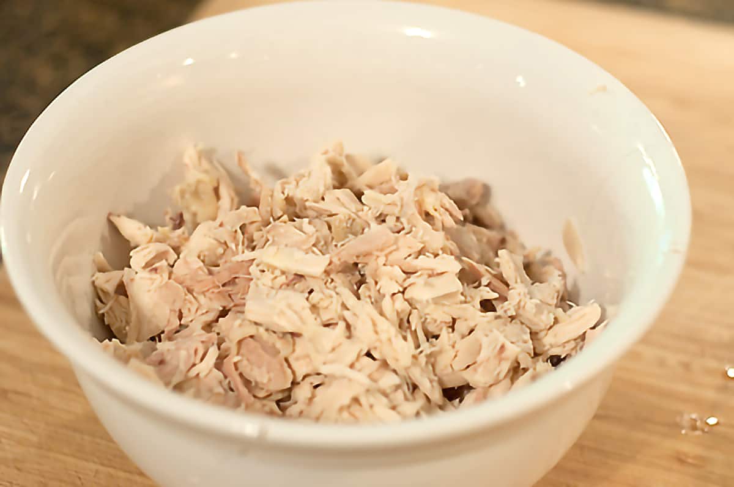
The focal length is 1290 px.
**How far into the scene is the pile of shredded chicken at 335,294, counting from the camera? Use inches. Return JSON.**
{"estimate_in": 15.2}

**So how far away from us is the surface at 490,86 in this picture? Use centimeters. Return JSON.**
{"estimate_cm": 42.6}

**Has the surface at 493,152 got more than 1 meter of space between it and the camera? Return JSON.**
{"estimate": false}

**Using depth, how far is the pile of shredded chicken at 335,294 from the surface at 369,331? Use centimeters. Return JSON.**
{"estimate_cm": 1.8}

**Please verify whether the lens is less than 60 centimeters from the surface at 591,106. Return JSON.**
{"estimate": true}

